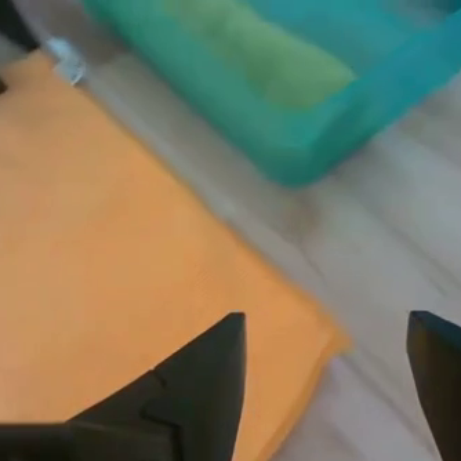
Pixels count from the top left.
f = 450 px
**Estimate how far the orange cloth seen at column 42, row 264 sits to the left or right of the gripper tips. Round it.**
0.13m to the left.

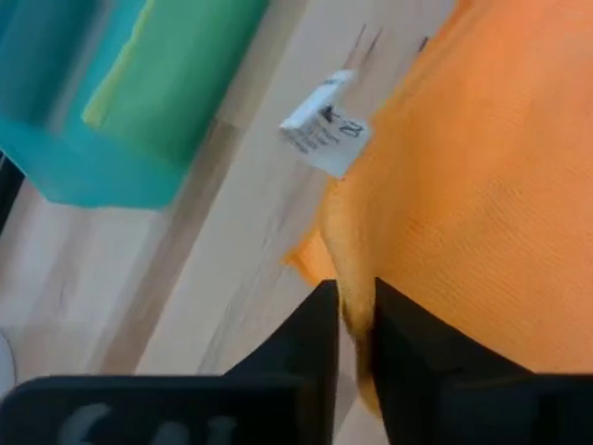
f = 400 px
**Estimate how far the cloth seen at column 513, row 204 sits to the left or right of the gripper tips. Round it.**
0.07m to the right.

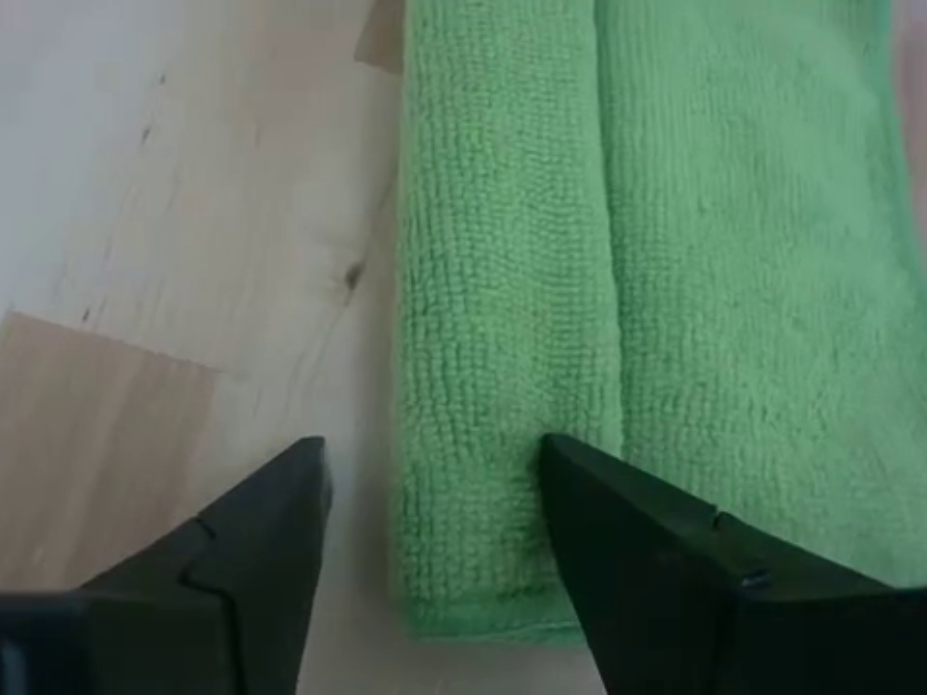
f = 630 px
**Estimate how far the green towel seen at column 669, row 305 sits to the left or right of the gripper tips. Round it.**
0.05m to the right.

